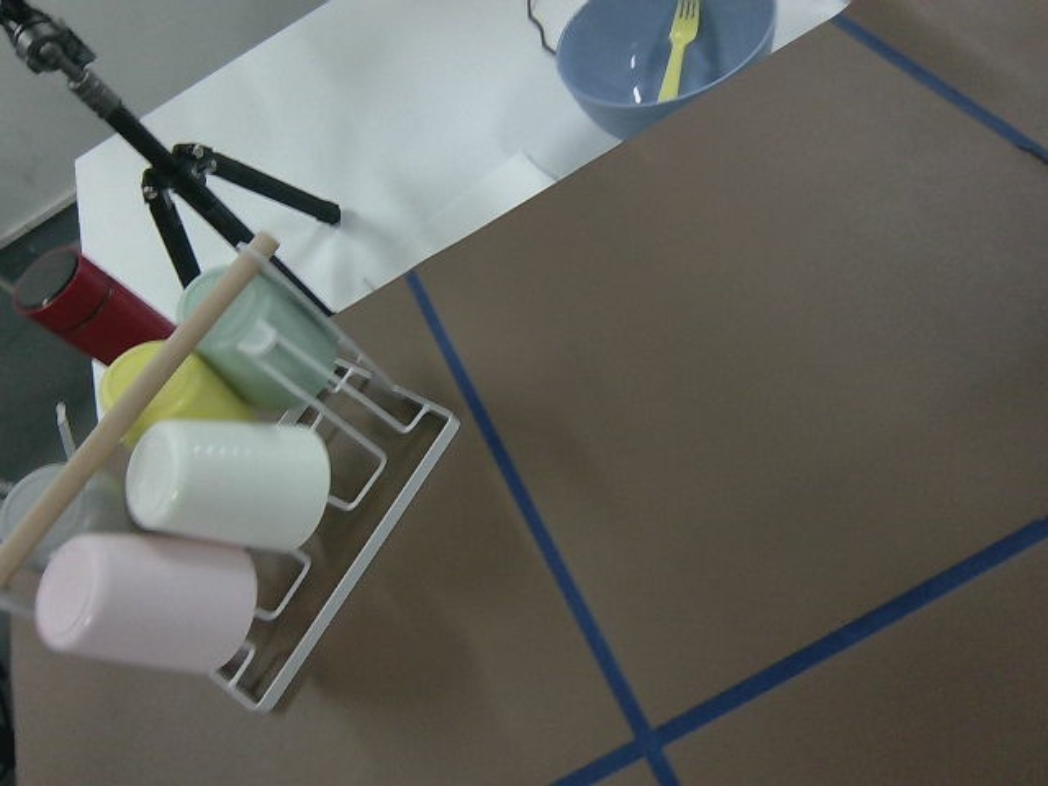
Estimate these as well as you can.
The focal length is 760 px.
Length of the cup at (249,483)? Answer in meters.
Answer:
0.090 m
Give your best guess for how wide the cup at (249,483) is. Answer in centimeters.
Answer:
5.5 cm
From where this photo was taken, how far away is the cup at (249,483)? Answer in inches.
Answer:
13.9 in
